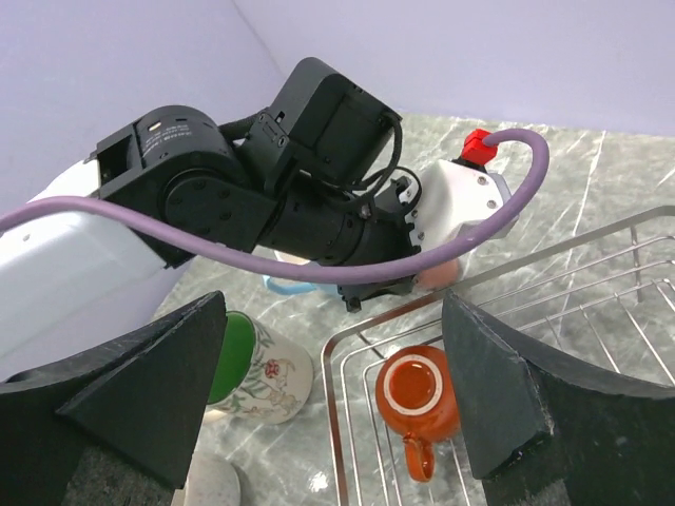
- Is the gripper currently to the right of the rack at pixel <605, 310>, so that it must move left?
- no
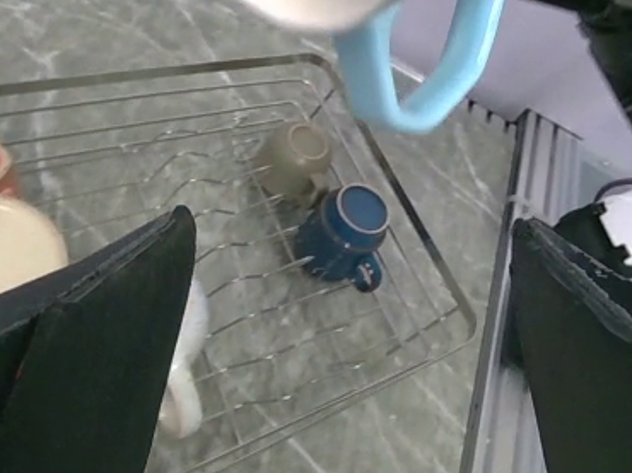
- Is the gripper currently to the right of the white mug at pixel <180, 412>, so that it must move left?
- yes
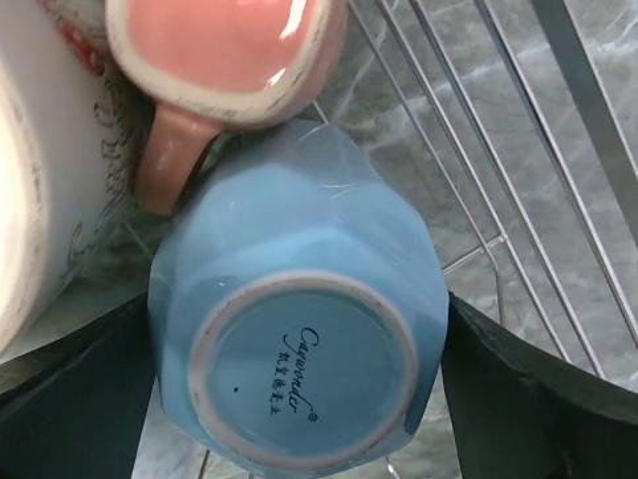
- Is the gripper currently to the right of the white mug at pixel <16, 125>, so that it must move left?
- yes
